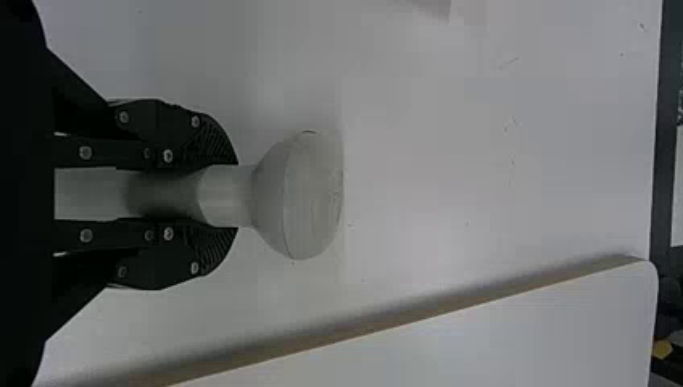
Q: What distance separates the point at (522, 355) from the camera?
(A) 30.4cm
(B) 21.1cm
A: A
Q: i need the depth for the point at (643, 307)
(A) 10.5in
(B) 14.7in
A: B
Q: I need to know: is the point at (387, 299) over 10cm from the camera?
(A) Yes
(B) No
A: A
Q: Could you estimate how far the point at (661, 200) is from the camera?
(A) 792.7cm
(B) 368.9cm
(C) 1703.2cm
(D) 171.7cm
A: D
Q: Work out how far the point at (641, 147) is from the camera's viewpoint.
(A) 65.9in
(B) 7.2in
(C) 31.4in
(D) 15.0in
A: D
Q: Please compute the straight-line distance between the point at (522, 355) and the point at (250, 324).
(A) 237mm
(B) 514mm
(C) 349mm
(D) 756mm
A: A
